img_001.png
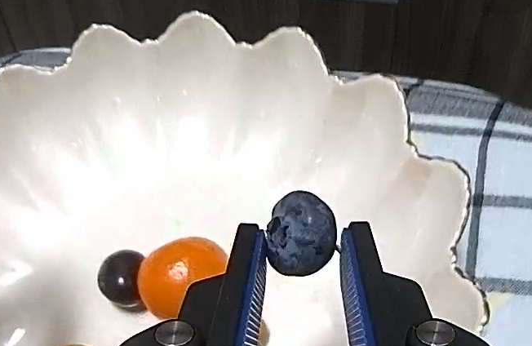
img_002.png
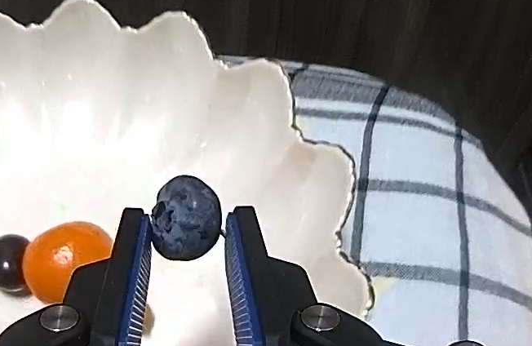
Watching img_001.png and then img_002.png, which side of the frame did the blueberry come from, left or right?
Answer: right
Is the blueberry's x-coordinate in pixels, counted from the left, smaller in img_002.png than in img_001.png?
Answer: yes
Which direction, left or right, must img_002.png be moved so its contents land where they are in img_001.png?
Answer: right
